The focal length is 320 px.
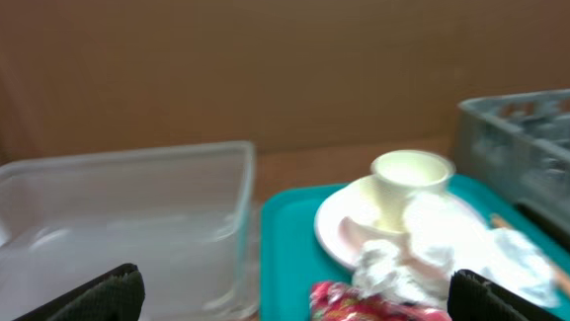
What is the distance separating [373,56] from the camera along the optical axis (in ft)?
1.838

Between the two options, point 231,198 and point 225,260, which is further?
point 231,198

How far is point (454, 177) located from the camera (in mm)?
451

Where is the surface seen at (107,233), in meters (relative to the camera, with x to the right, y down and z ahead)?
(-0.236, 0.098, 0.432)

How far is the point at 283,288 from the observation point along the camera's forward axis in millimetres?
317

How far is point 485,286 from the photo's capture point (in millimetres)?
77

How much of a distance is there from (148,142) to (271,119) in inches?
9.27

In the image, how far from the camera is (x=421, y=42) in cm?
55.3

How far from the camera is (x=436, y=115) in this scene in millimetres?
609

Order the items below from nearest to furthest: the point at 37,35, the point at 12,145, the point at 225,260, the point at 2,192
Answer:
1. the point at 225,260
2. the point at 2,192
3. the point at 37,35
4. the point at 12,145

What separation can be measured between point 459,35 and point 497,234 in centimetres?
39.9

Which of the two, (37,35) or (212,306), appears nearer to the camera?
(212,306)

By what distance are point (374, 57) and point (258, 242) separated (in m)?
0.382

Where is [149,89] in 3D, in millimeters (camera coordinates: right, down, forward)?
(-237, -125, 574)

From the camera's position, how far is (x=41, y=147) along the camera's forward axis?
0.614m

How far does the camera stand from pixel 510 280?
262 millimetres

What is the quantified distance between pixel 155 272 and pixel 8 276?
17.3 cm

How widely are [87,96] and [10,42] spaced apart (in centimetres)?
13.1

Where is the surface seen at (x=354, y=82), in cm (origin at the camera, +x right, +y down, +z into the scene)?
(12.5, -14.1, 57.8)

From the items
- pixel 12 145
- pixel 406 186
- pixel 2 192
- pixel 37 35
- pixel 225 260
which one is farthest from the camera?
pixel 12 145

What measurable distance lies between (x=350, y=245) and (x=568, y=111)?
475mm

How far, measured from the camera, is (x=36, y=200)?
438 mm
